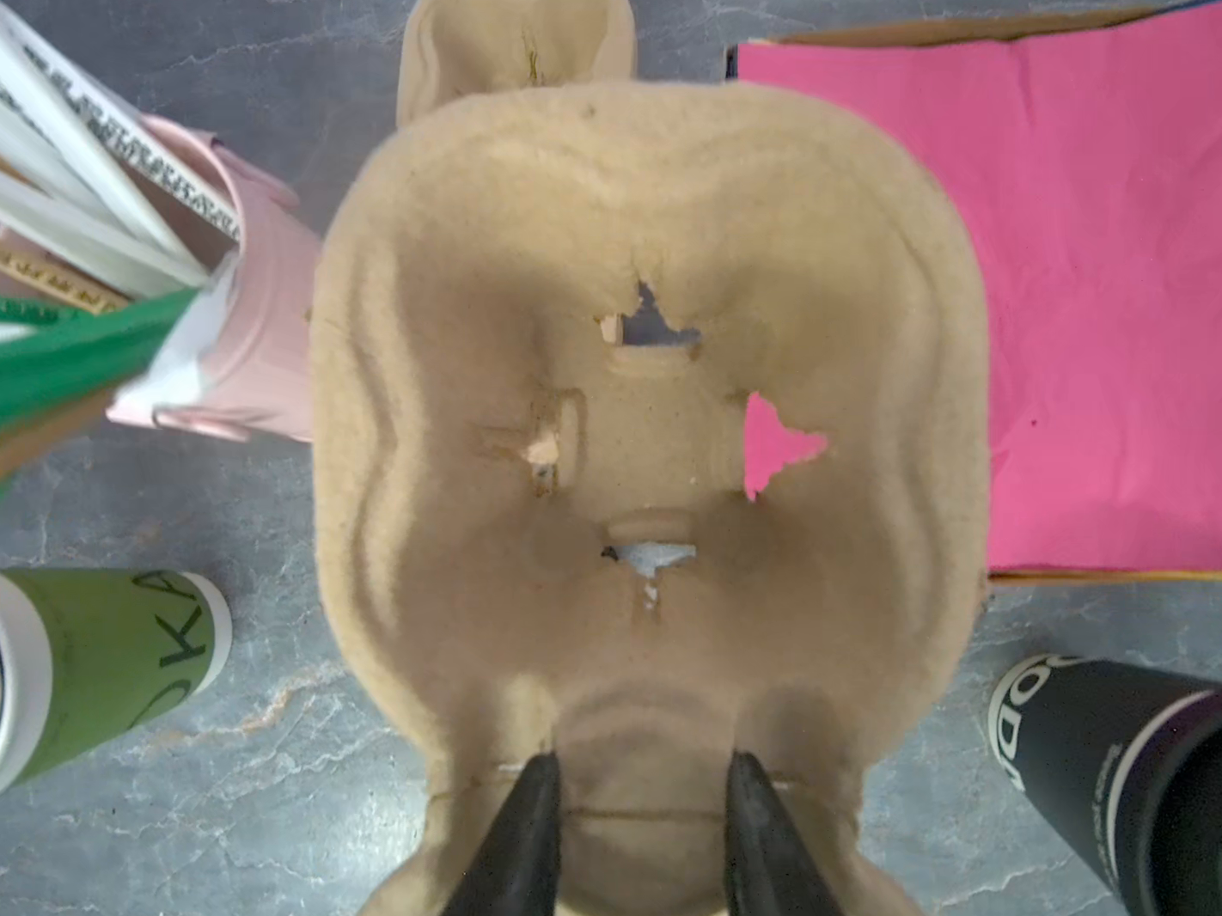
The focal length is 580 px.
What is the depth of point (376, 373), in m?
0.094
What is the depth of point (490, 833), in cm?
7.9
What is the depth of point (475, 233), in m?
0.101
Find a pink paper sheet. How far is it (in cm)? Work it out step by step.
Location: (1085, 142)
Endpoints: (1004, 44), (1048, 567)
Span in the image = √((1048 - 1004)² + (567 - 44)²) = 525 px
True span ≈ 19.6 cm
Depth = focal length × true span / span in the image = 580 × 19.6 / 525 = 21.7 cm
